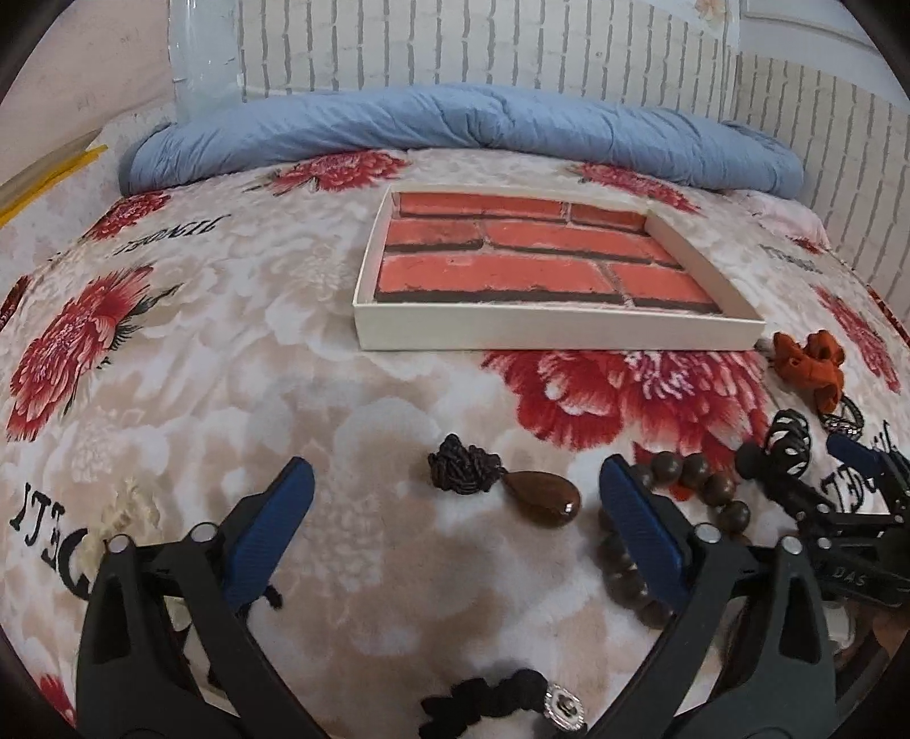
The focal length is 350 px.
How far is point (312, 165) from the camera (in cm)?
55.4
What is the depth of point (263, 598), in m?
0.11
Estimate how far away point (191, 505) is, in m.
0.13
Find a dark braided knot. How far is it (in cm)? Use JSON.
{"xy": [469, 470], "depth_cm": 14.9}
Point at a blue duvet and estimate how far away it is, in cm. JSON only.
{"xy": [677, 147], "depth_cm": 61.3}
